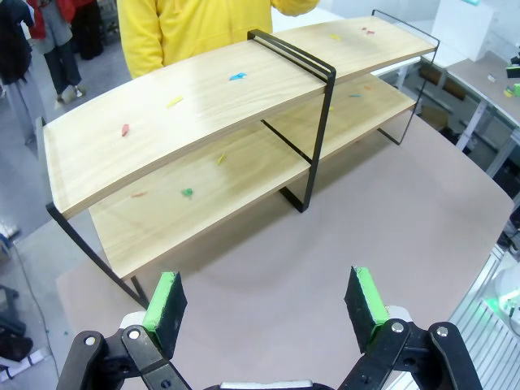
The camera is 23 inches above the table.
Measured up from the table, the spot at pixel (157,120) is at 13 inches.
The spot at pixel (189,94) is 13 inches above the table.
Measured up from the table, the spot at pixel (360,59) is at 13 inches.
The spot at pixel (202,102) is 13 inches above the table.
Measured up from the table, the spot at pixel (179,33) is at 13 inches.
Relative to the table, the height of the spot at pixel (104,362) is 19 inches.
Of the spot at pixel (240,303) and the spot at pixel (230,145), the spot at pixel (240,303) is lower.
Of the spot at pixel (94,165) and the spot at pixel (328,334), the spot at pixel (94,165) is higher.
